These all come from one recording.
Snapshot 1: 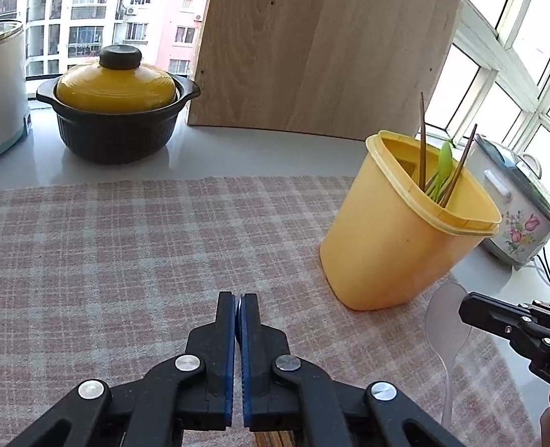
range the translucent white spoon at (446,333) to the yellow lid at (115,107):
14 in
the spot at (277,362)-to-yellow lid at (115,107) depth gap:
7 in
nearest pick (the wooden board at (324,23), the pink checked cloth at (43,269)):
the pink checked cloth
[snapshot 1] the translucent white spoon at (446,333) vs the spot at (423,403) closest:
the translucent white spoon at (446,333)
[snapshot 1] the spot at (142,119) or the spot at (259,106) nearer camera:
the spot at (142,119)
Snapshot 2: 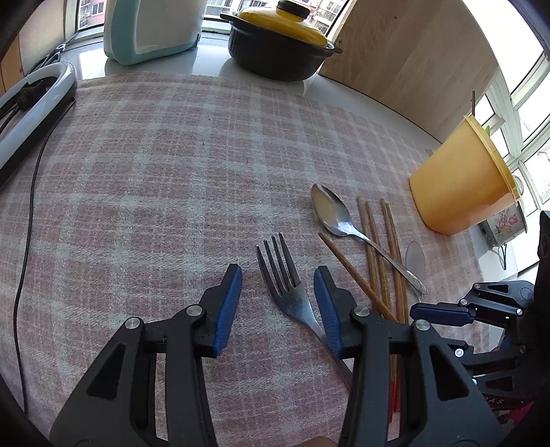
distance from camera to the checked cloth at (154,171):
5 in
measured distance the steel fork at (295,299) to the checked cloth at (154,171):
5 in
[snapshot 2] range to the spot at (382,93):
15 in
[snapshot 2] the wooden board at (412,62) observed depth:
12 in
